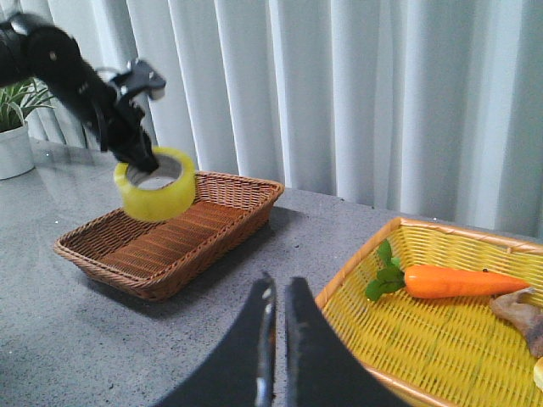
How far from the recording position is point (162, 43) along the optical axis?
0.971 meters

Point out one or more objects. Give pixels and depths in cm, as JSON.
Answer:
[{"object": "potted plant", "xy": [15, 127], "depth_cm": 118.8}, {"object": "tape", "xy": [157, 197], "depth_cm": 54.1}]

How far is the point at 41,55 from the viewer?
0.416 m

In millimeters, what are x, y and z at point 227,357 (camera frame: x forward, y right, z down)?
(76, -9, 30)

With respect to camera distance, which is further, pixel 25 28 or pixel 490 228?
pixel 490 228

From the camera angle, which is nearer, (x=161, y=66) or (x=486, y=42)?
(x=486, y=42)

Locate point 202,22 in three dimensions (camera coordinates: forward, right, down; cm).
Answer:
(88.6, -15.4, -36.5)

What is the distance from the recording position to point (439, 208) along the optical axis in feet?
2.513

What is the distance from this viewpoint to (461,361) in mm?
436

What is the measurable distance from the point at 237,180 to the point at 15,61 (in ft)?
1.493

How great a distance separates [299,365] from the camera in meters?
0.072

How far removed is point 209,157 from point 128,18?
0.393 metres

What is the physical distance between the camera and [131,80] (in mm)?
523

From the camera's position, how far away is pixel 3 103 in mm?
1201

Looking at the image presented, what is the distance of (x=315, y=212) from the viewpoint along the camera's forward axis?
2.611 feet

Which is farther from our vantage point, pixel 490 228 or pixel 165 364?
pixel 490 228

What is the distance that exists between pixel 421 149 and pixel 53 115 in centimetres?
123.6

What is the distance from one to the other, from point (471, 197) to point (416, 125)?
0.532 ft
